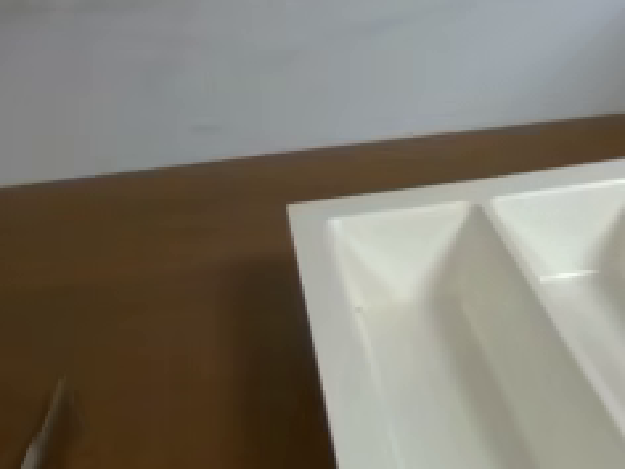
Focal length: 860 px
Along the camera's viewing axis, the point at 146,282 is 47.7 cm out.
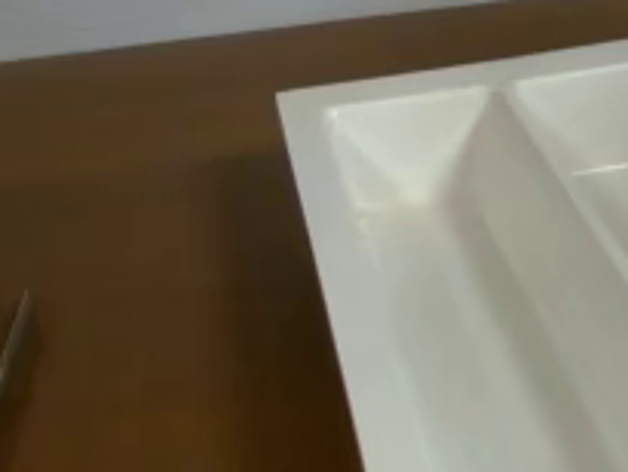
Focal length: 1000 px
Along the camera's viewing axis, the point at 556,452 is 31.4 cm out.
